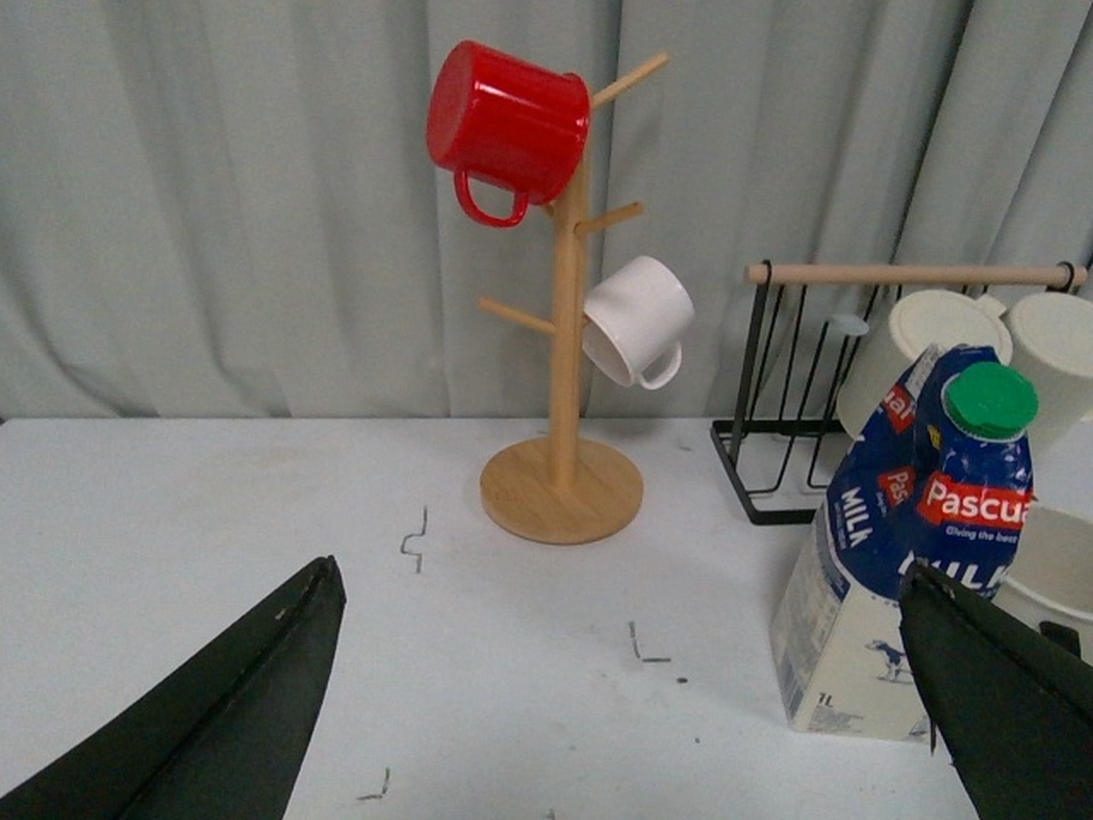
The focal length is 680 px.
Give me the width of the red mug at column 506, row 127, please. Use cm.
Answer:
8.6 cm.
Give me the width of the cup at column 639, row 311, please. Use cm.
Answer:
8.1 cm.
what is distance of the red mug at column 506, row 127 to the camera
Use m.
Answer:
0.353 m.
